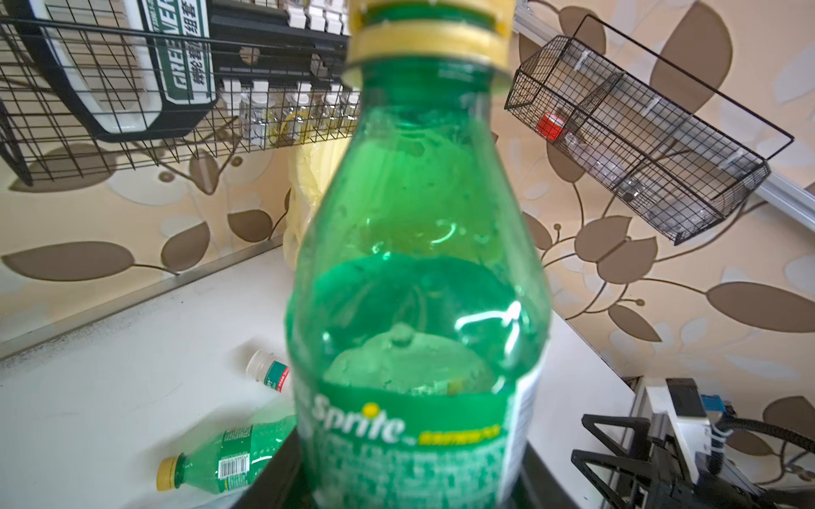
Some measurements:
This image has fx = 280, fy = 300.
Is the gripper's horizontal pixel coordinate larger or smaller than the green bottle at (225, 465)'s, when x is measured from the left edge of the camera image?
larger
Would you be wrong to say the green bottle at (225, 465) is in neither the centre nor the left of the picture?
yes
